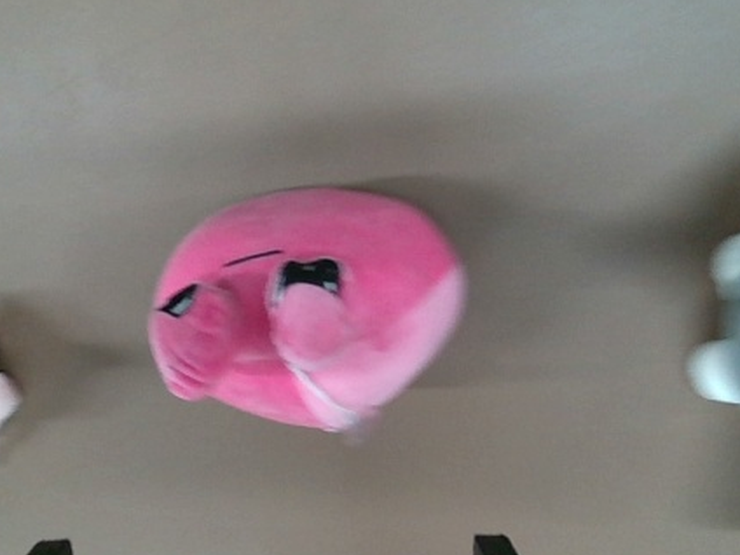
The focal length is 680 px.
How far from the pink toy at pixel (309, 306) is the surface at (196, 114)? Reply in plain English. From the surface at (196, 114) to the pink toy at pixel (309, 306) it is 9.5 inches.
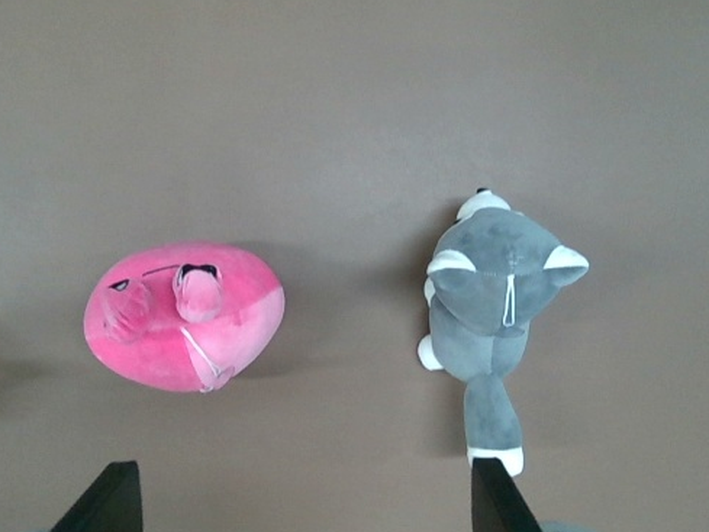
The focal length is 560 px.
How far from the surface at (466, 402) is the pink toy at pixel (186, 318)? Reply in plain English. From the pink toy at pixel (186, 318) to the surface at (466, 402) it is 11.4 inches.
